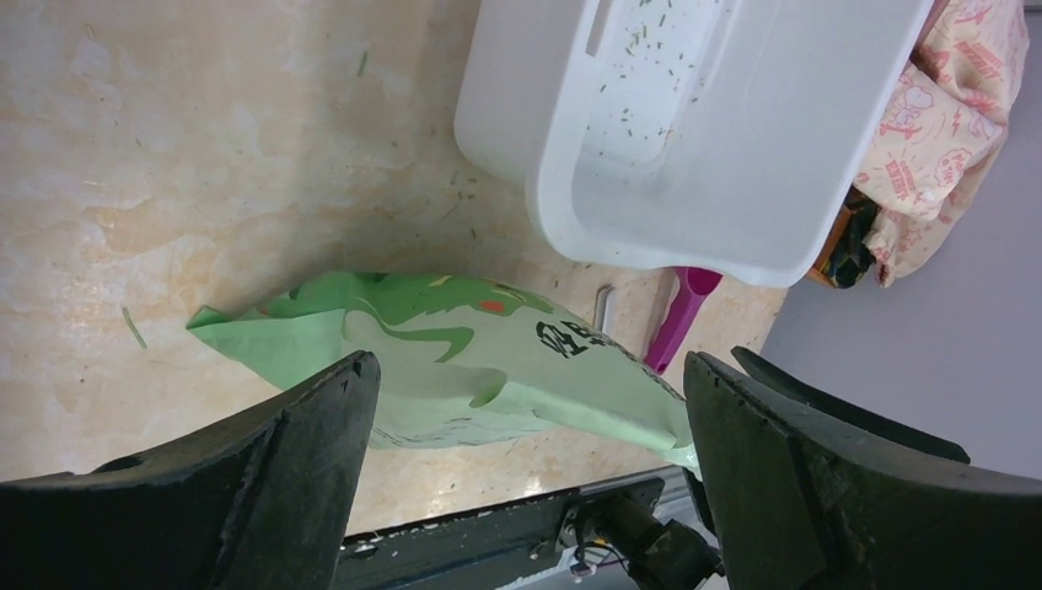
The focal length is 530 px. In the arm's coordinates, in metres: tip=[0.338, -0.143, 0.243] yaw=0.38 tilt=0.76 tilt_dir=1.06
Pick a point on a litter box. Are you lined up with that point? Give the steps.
Litter box: at (675, 116)
Going straight down, the gripper lands at: (301, 201)
Error right in the picture ≈ 0.331 m
Error up in the picture ≈ 0.031 m
Picture right, in the arm's axes = (cos(yaw), sin(yaw)) = (cos(0.38), sin(0.38)) = (0.929, 0.371)
Picture up, in the arm's axes = (-sin(yaw), cos(yaw)) = (-0.371, 0.929)
Move = error right × picture right + error up × picture up = 0.331 × (0.929, 0.371) + 0.031 × (-0.371, 0.929) = (0.296, 0.152) m
New position = tip + move = (0.338, -0.143) + (0.296, 0.152) = (0.634, 0.009) m
Length of the move = √(0.296² + 0.152²) = 0.333 m
Lined up (within 0.02 m)? 0.333 ≥ 0.02, so no
